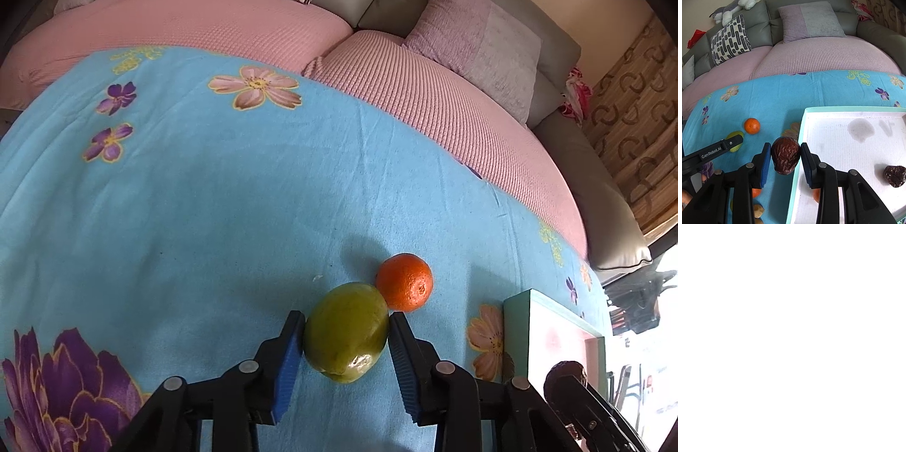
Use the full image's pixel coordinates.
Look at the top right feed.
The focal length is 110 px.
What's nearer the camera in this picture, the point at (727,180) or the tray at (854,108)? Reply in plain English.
That would be the point at (727,180).
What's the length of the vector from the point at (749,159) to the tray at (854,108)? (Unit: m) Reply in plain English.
Somewhere around 0.223 m.
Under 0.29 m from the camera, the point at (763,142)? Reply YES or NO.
YES.
